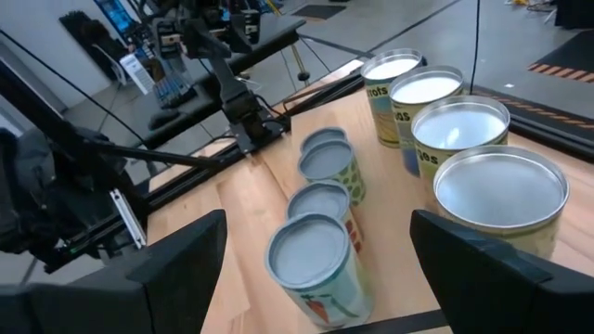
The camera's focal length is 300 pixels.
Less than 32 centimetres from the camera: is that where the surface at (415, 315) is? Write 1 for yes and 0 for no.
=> 1
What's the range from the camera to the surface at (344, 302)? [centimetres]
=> Roughly 21.7 centimetres
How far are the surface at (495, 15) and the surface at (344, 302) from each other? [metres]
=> Roughly 3.438 metres
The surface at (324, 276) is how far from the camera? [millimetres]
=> Roughly 196 millimetres
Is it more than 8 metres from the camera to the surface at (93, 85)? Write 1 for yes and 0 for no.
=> 0
